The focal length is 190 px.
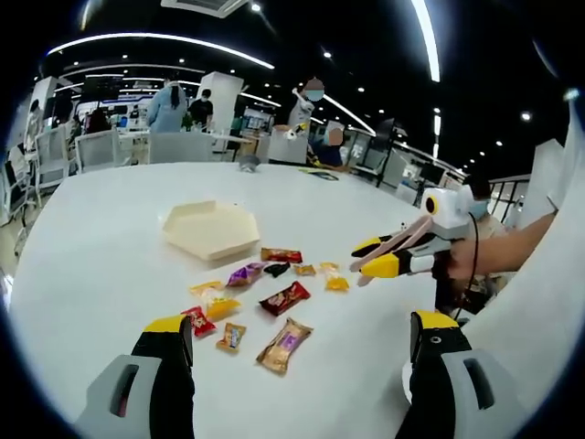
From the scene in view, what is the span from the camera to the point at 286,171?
121.2 cm

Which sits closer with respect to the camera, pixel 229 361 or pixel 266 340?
pixel 229 361

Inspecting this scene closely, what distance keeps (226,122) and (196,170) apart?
4988mm

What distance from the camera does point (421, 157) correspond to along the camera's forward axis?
497.5 centimetres

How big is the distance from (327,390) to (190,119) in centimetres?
343.4

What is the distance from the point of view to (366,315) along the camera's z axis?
0.988 ft

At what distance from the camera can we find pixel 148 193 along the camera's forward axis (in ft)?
1.53

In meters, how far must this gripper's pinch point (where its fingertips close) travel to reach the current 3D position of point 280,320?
0.16

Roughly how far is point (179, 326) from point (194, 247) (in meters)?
0.25

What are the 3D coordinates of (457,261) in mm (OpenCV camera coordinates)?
(239, 52, 214)

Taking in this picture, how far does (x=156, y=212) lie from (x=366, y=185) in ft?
5.77

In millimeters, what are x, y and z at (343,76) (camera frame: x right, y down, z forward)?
(1062, -3503, 3459)

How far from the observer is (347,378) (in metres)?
0.19

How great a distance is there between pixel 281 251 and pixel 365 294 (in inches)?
7.52

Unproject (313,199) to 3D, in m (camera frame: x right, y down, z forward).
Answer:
(0.068, -0.110, 0.812)

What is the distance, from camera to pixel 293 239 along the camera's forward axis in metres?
0.48

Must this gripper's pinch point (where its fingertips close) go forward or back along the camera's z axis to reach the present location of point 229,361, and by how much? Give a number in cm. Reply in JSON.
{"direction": "forward", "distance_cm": 5.0}

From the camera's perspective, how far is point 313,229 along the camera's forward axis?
1.834 feet

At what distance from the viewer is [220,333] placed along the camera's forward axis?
20.5 cm

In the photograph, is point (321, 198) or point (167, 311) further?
point (321, 198)

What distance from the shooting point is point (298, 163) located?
1573 mm

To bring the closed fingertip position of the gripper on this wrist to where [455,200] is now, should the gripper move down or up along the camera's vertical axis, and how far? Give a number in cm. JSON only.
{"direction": "up", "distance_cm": 8.6}

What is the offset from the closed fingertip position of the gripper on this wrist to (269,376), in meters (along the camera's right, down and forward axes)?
(-0.030, 0.122, 0.048)

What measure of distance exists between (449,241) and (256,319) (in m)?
0.29

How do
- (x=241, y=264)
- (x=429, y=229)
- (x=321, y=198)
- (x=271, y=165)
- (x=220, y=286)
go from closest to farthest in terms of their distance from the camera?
(x=429, y=229) < (x=220, y=286) < (x=241, y=264) < (x=321, y=198) < (x=271, y=165)

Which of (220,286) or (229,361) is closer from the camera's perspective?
(229,361)

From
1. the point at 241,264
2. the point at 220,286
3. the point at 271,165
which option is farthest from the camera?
the point at 271,165
